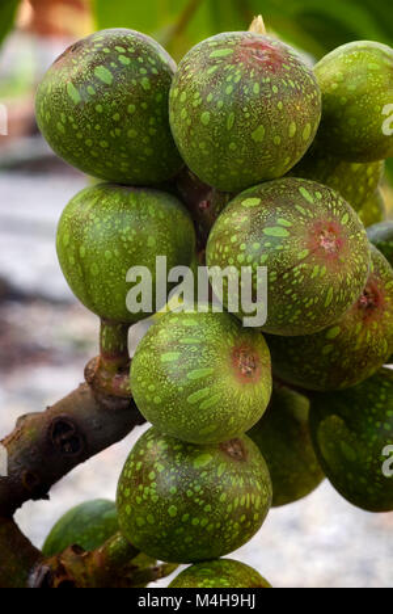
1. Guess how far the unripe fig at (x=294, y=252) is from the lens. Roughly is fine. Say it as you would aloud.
twelve inches
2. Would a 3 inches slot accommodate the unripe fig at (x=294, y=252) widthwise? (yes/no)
yes
